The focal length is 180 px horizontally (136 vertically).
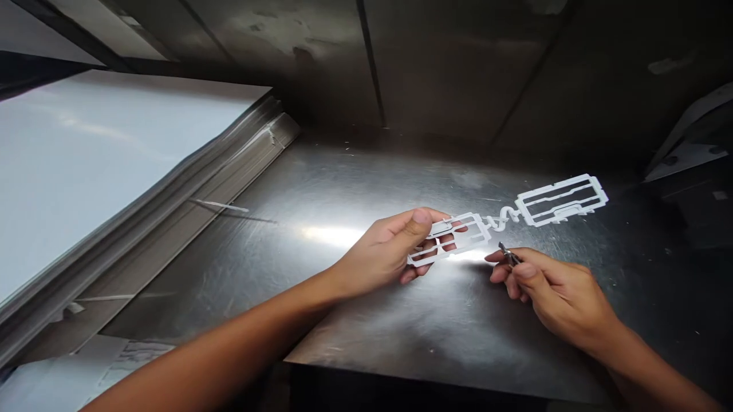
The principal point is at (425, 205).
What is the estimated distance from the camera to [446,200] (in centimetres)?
33.2

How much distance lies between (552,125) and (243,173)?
626mm

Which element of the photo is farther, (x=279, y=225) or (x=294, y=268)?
(x=279, y=225)

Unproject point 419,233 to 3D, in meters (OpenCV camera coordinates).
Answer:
(-0.005, 0.031, 0.152)

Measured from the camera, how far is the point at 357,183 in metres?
0.340

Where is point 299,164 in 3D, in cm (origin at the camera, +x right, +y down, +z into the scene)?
(-24.9, -10.9, 35.8)

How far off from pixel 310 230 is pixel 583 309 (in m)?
0.347

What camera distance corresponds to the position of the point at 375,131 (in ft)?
1.376

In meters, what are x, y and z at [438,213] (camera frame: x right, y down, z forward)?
(0.012, 0.010, 0.181)

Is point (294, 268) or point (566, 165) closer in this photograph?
point (294, 268)

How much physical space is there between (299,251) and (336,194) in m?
0.131

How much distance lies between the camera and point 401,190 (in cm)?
33.7

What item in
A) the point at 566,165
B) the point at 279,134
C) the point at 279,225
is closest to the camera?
the point at 279,225

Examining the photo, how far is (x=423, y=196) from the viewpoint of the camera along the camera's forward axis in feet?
1.092

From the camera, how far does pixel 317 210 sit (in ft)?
1.002

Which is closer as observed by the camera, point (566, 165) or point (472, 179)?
point (472, 179)

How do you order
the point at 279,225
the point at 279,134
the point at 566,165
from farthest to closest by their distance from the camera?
the point at 566,165
the point at 279,134
the point at 279,225

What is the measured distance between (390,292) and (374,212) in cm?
16.0

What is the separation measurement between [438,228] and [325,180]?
0.893ft

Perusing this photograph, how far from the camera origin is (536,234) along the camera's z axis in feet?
1.027

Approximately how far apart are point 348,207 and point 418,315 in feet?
0.765

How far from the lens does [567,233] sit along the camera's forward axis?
32.1cm

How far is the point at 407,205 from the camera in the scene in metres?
0.320
